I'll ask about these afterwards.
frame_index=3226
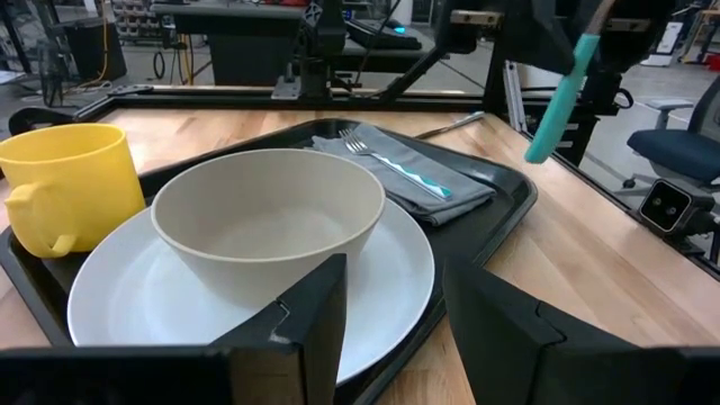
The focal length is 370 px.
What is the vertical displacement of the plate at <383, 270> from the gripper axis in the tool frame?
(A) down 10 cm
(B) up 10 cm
A
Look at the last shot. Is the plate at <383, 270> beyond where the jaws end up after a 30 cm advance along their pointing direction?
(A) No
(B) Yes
A
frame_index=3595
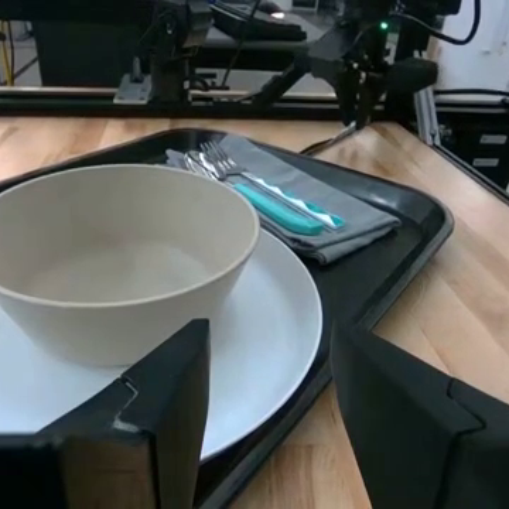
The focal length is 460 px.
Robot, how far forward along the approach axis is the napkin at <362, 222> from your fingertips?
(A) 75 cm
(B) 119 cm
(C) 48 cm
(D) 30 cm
D
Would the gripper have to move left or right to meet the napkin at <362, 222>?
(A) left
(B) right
B
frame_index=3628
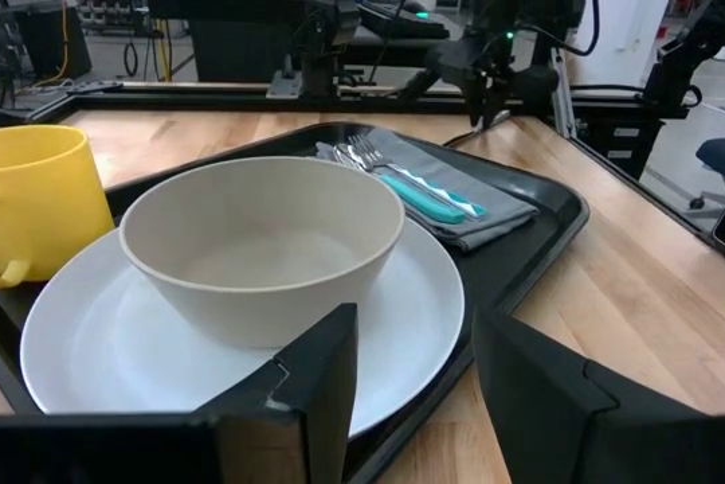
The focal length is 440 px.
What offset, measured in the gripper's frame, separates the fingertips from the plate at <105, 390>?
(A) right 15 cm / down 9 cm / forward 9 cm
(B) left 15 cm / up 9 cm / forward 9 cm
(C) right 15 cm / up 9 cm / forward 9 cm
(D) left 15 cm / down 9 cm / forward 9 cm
D
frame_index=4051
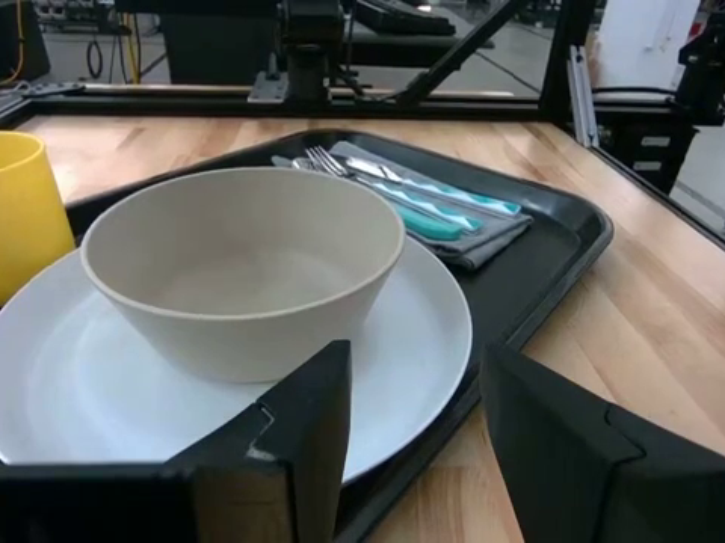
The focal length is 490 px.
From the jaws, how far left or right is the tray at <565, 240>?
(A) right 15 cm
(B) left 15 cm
A
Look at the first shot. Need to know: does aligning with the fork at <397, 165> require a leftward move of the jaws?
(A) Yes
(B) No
B
